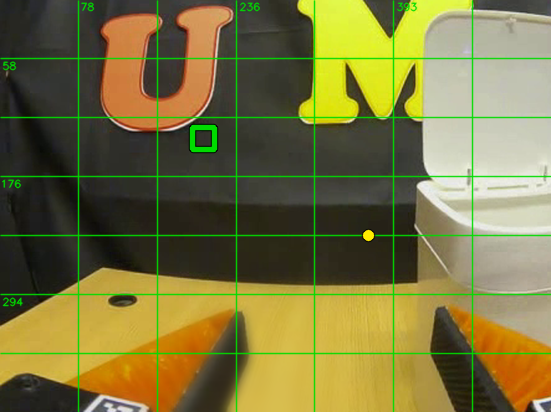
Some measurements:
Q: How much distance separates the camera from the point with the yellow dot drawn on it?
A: About 645 mm.
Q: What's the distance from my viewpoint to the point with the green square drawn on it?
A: 680 mm or so.
